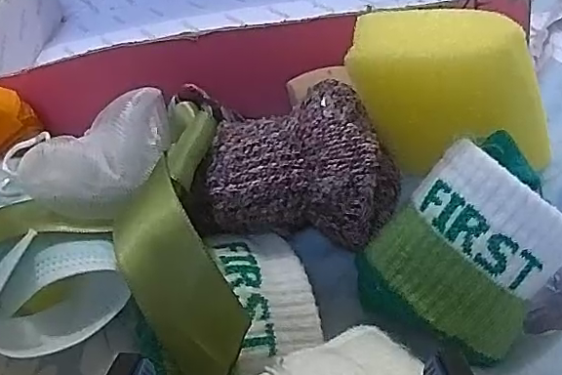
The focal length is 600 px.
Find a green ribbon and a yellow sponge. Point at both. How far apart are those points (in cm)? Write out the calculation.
Green ribbon: at (170, 270), depth ≈ 15.9 cm
Yellow sponge: at (435, 75), depth ≈ 17.1 cm
Gap across the image ≈ 9.3 cm
Depth gap = 17.1 − 15.9 = 1.2 cm
Distance = √(gap across the image² + depth gap²) = √(9.3² + 1.2²) = 9.4 cm
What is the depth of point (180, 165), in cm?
17.4
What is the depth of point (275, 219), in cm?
18.5
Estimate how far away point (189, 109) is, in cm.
20.7
